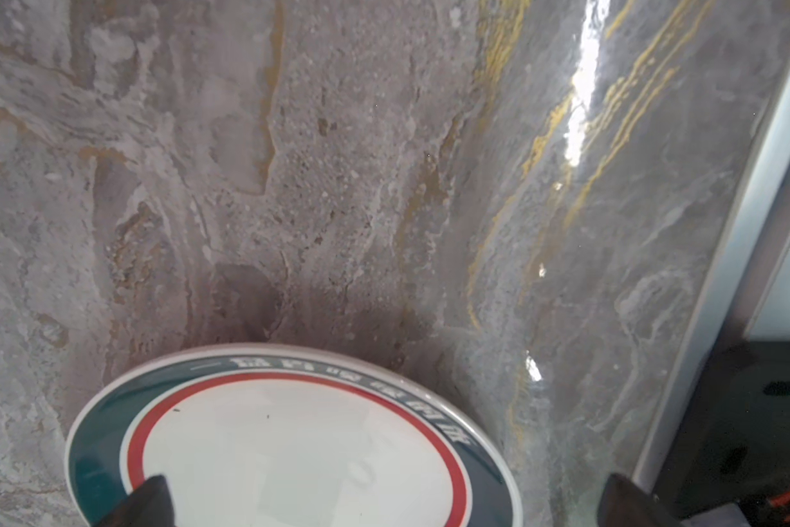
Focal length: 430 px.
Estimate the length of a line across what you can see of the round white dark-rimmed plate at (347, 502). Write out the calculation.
Real span: about 17.2 cm
Edges: (66, 452), (520, 522)
Span in the image = sqrt((520 - 66)^2 + (522 - 452)^2) = 459 px
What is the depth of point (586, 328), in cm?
14.5
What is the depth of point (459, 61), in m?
0.108
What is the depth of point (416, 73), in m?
0.109
